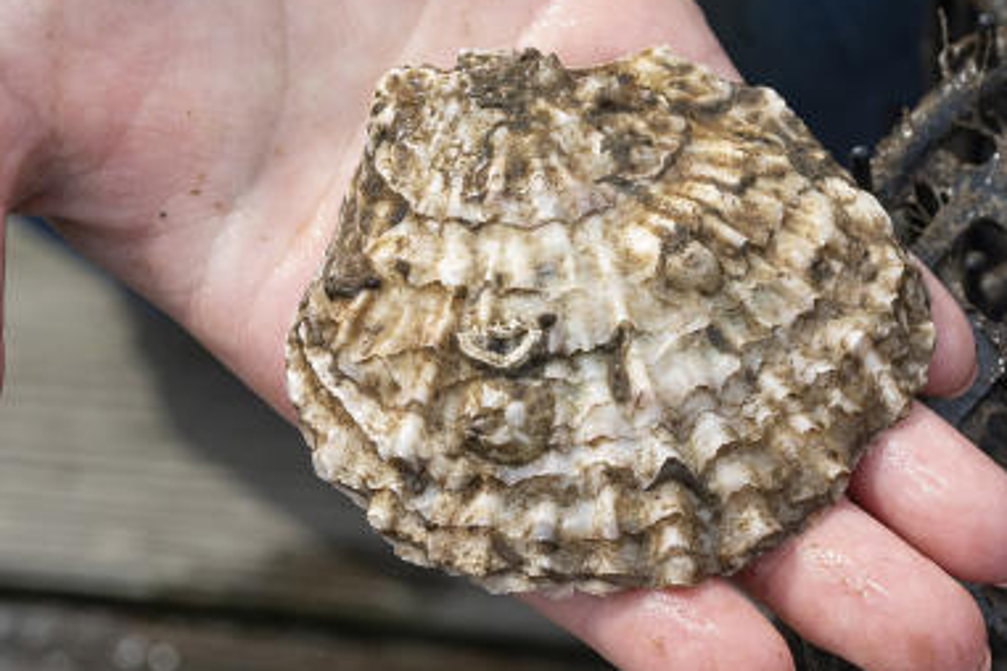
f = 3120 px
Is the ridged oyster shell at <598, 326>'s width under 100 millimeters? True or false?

true

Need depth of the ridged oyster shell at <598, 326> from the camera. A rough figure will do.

From the lens, the ridged oyster shell at <598, 326> is about 15 inches away.

